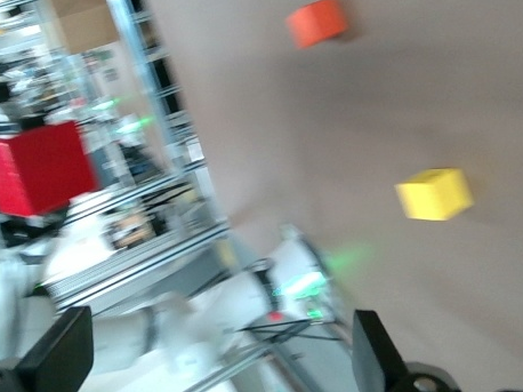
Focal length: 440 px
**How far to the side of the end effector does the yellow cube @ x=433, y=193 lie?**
right by 0.225 m

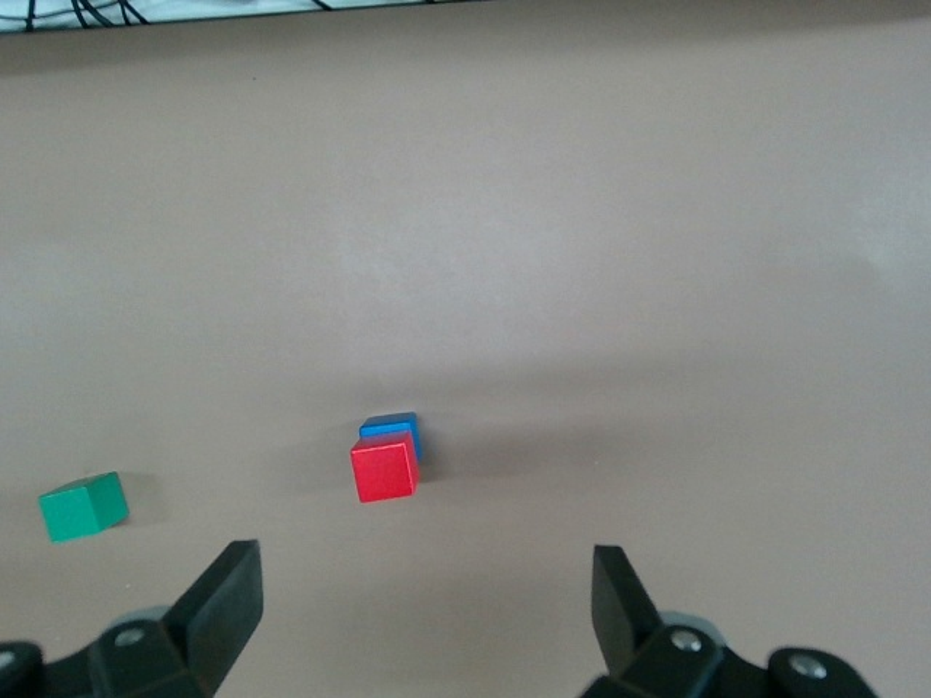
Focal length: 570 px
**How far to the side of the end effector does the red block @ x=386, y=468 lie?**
left by 0.058 m

